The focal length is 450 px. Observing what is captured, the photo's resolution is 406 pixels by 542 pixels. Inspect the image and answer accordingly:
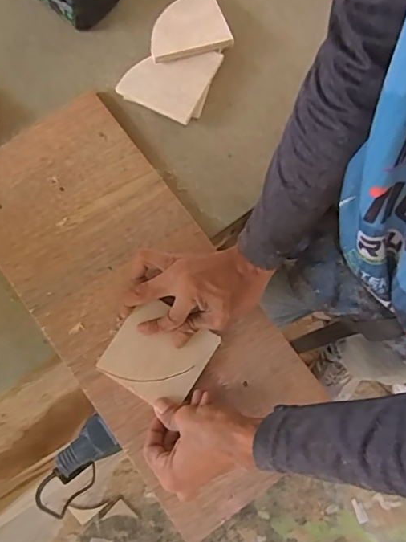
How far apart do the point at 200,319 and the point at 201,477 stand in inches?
6.09

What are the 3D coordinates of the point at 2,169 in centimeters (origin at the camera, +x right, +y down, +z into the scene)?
(-24.0, -12.0, 54.7)

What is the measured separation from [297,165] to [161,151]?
211 millimetres

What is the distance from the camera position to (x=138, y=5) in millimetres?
609

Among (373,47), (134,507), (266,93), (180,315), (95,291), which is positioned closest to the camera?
(373,47)

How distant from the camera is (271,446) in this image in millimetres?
367

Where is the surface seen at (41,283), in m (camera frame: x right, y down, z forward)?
(-0.184, 0.015, 0.512)

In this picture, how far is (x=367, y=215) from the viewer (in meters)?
0.359

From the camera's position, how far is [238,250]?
0.473m

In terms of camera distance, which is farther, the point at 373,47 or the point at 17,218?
the point at 17,218

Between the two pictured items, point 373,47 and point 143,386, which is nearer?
point 373,47

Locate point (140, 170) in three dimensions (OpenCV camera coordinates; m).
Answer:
(-0.075, -0.118, 0.549)

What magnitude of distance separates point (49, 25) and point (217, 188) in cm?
31.3

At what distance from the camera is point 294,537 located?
1.141 metres

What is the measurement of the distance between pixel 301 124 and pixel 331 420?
9.74 inches

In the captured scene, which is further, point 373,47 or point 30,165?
point 30,165

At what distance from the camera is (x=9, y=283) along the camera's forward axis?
511 millimetres

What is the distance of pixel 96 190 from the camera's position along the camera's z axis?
54.3cm

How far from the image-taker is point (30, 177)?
21.47 inches

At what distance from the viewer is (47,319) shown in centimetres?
50.0

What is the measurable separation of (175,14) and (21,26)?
0.205 meters

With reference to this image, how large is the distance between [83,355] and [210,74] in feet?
1.208

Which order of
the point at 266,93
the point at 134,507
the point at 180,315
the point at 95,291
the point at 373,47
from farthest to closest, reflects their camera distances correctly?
the point at 134,507
the point at 266,93
the point at 95,291
the point at 180,315
the point at 373,47
